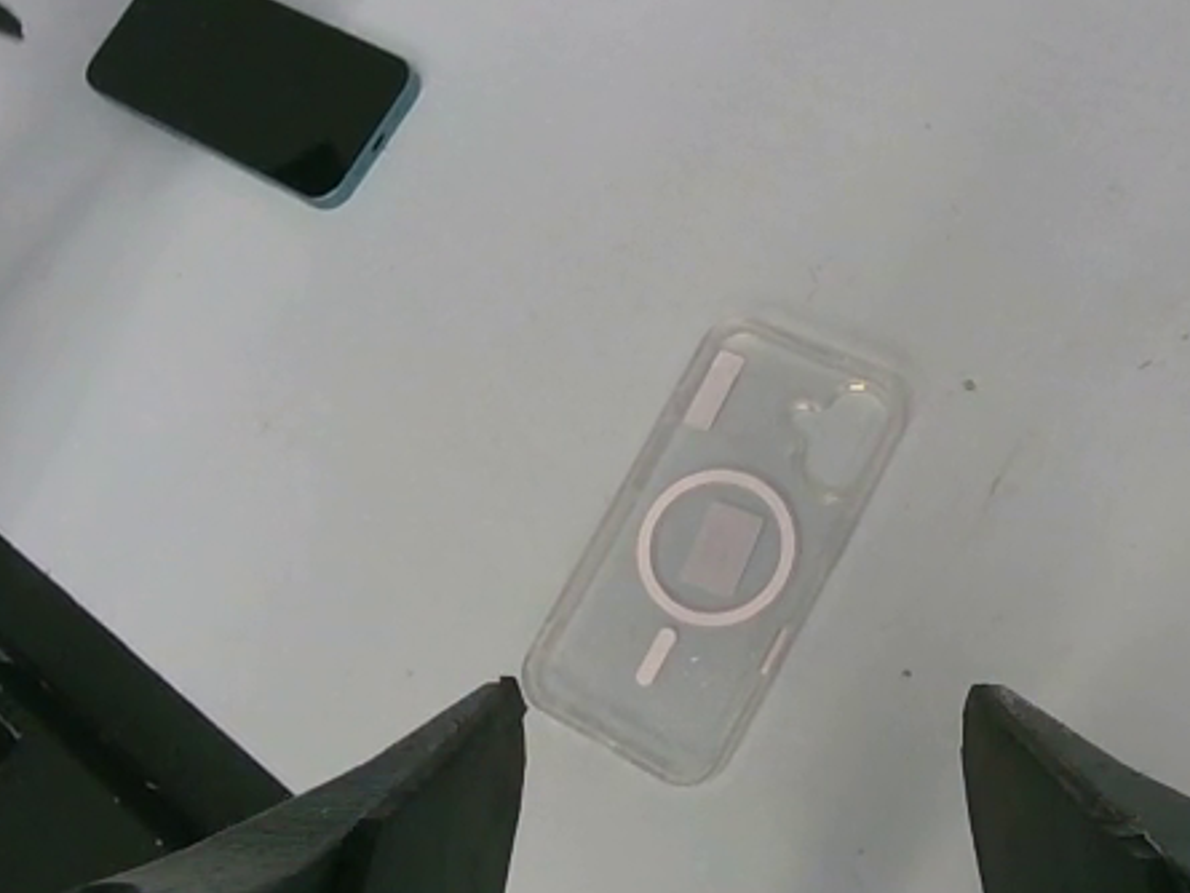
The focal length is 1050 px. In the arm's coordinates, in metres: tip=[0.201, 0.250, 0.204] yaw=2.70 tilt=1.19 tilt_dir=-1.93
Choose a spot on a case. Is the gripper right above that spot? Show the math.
Case: at (659, 656)
Spot straight below the gripper: (875, 811)
Error right in the picture ≈ -0.070 m
Error up in the picture ≈ 0.052 m
Picture right, in the arm's axes = (cos(yaw), sin(yaw)) = (cos(2.70), sin(2.70)) = (-0.904, 0.427)
Picture up, in the arm's axes = (-sin(yaw), cos(yaw)) = (-0.427, -0.904)
Move = error right × picture right + error up × picture up = -0.070 × (-0.904, 0.427) + 0.052 × (-0.427, -0.904) = (0.041, -0.077) m
Goal = tip + move = (0.201, 0.250) + (0.041, -0.077) = (0.242, 0.173) m
Distance to move = √(0.041² + (-0.077)²) = 0.087 m
Lined up (within 0.02 m)? 0.087 ≥ 0.02, so no
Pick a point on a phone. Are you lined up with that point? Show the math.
Phone: at (231, 68)
Spot straight below the gripper: (875, 811)
Error right in the picture ≈ -0.258 m
Error up in the picture ≈ 0.311 m
Picture right, in the arm's axes = (cos(yaw), sin(yaw)) = (cos(2.70), sin(2.70)) = (-0.904, 0.427)
Picture up, in the arm's axes = (-sin(yaw), cos(yaw)) = (-0.427, -0.904)
Move = error right × picture right + error up × picture up = -0.258 × (-0.904, 0.427) + 0.311 × (-0.427, -0.904) = (0.100, -0.391) m
Goal = tip + move = (0.201, 0.250) + (0.100, -0.391) = (0.301, -0.141) m
Distance to move = √(0.100² + (-0.391)²) = 0.404 m
Lined up (within 0.02 m)? 0.404 ≥ 0.02, so no
